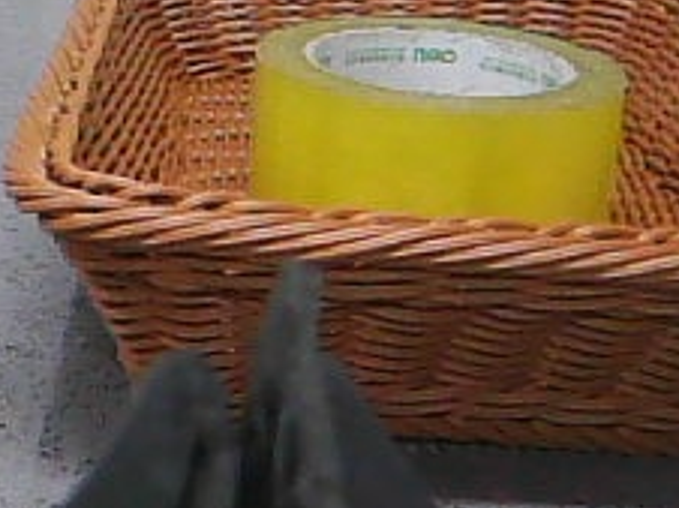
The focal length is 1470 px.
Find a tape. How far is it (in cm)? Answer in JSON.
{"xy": [395, 115], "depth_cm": 39.5}
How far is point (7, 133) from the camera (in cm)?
55.4
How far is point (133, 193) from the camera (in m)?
0.30
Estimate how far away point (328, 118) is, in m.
0.40
